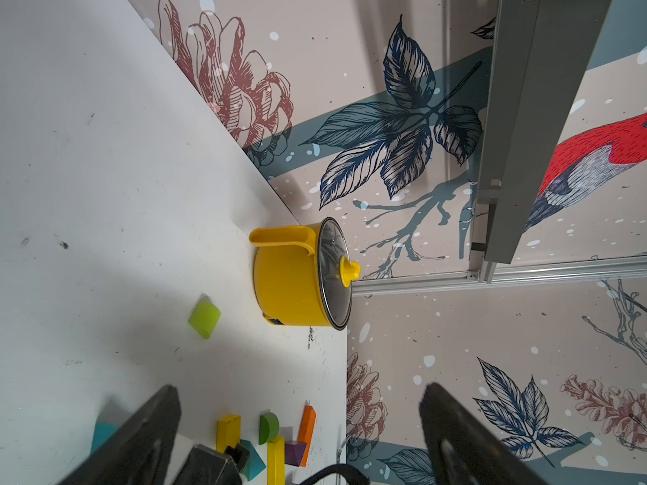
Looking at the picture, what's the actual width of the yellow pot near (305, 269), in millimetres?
171 millimetres.

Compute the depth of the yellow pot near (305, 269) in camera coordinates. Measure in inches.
15.7 inches.

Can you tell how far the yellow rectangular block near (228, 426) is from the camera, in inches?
13.3 inches.

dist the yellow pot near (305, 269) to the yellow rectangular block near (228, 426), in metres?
0.207 metres.

